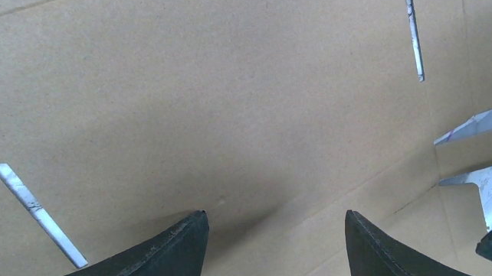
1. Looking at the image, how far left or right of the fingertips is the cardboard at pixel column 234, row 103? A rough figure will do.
Just about 2 cm left.
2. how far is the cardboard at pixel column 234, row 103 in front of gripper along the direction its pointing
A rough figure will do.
4 cm along the approach axis.
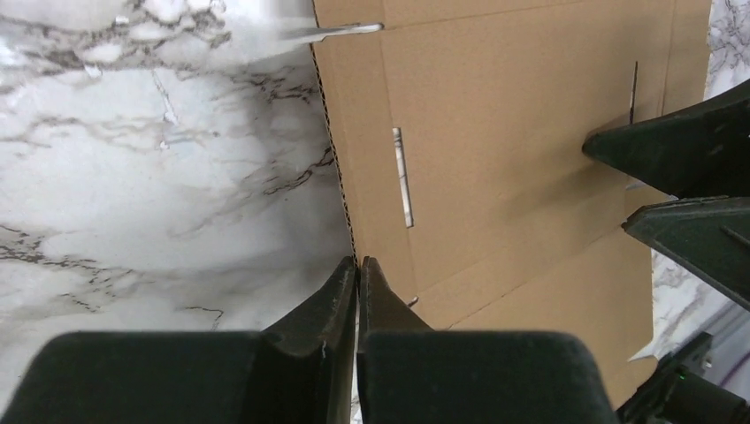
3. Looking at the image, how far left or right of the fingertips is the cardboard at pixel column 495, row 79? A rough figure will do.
Just about 7 cm right.
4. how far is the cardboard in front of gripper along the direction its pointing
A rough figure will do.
10 cm along the approach axis.
